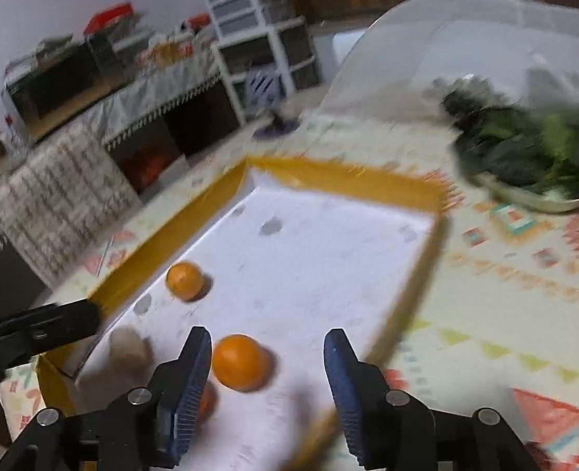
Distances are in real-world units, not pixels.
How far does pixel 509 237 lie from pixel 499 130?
11.5 centimetres

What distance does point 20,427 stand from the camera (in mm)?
186

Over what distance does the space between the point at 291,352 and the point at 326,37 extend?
5.154ft

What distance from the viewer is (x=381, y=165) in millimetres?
360

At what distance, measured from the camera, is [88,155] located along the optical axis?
0.810 m

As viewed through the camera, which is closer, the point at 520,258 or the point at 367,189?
the point at 520,258

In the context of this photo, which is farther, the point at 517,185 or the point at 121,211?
the point at 121,211

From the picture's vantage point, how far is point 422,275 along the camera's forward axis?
0.209 m

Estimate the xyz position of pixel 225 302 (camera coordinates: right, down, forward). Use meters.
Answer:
(-0.052, 0.055, 0.256)

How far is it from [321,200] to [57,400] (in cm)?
31.0

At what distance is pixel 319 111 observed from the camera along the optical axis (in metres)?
0.489

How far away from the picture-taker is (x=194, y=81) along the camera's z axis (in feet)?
4.514

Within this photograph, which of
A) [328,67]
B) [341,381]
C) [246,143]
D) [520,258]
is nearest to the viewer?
[341,381]

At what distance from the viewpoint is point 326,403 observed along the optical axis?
172mm

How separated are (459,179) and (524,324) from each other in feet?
0.591

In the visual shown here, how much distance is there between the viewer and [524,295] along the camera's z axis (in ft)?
0.614

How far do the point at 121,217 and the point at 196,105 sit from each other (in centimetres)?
99.0

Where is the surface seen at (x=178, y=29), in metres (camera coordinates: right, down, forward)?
(-0.574, -1.136, 1.398)

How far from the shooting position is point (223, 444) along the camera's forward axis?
0.535 feet

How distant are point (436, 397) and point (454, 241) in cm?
13.5

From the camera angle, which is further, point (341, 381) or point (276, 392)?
point (276, 392)

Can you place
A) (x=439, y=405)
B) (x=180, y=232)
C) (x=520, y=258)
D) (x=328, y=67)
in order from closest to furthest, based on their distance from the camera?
(x=439, y=405) < (x=520, y=258) < (x=180, y=232) < (x=328, y=67)

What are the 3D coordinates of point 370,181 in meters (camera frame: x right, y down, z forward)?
(0.075, -0.050, 0.286)
